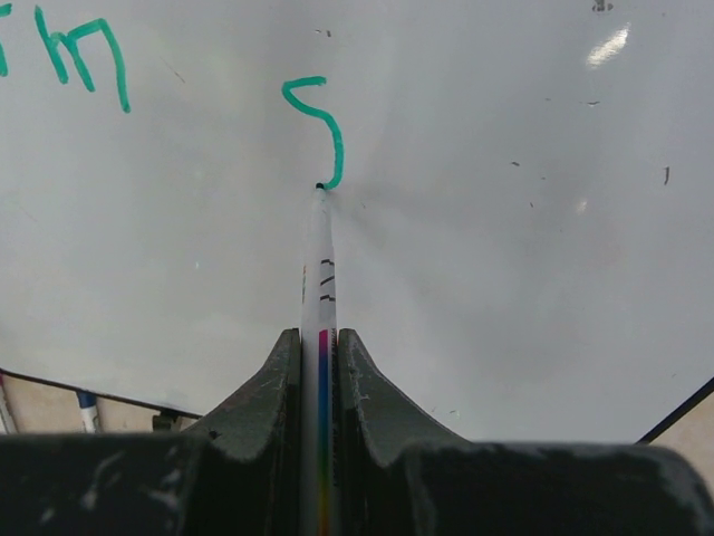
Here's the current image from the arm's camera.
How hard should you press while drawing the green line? Lightly, with steady contact
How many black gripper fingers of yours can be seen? Two
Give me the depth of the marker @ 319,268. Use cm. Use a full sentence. The z-distance from the camera to the marker @ 319,268 is 15.3 centimeters.
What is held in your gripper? A white marker is held in your gripper.
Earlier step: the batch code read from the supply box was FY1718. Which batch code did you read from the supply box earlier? The batch code was FY1718.
